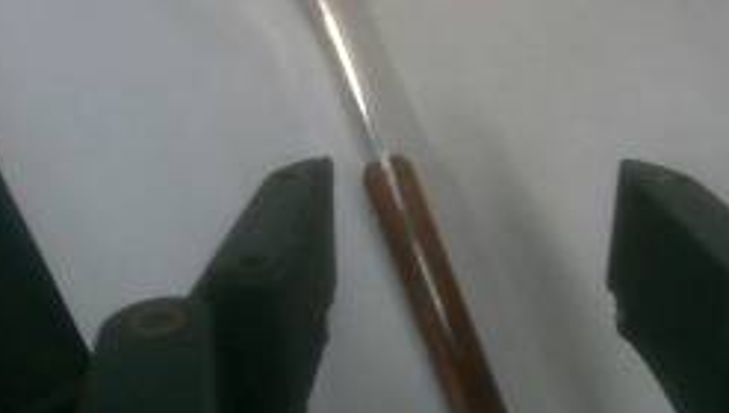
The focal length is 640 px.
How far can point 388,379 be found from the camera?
0.473ft

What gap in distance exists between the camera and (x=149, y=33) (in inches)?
5.96

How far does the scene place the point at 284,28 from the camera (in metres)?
0.147

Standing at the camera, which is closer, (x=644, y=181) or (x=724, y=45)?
(x=644, y=181)

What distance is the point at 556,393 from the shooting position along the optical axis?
0.455ft

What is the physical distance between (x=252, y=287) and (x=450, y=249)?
0.076 m

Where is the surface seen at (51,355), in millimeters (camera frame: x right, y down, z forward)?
(-72, 34, 157)

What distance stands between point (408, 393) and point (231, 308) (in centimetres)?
8.0

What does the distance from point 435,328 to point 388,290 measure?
0.013 m

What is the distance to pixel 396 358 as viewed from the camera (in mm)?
144

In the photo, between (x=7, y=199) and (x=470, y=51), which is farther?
(x=7, y=199)

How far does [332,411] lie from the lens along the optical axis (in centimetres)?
14.6

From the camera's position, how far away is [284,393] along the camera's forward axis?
0.077 m

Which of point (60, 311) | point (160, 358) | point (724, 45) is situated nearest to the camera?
point (160, 358)

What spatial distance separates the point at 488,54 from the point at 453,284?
0.052 metres

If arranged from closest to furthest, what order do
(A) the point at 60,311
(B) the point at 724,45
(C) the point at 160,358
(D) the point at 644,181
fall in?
(C) the point at 160,358
(D) the point at 644,181
(B) the point at 724,45
(A) the point at 60,311

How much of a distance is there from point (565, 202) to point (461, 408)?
0.165 feet

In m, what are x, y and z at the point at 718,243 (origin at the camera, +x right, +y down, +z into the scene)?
(0.041, 0.004, 0.071)

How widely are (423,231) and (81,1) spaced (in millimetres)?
97

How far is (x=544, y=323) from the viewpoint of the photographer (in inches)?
5.47

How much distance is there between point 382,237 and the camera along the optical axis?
5.66 inches

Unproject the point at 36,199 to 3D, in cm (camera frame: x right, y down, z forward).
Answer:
(-7.6, -0.2, 15.5)
